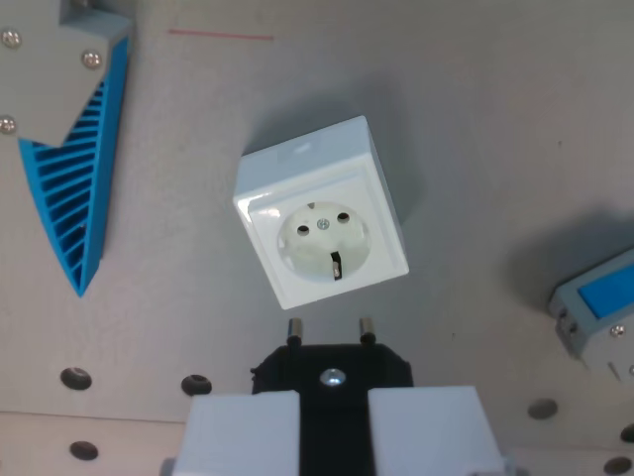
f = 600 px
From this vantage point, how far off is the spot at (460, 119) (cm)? ~27.9 centimetres.
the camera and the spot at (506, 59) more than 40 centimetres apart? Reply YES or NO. NO.
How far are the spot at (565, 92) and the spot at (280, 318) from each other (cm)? ~18.0 centimetres.
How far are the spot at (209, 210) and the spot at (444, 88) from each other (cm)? ~12.5 centimetres.
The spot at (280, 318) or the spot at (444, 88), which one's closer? The spot at (444, 88).
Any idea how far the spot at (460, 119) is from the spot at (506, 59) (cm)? ~3.2 centimetres.
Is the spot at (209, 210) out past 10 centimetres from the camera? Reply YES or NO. YES.
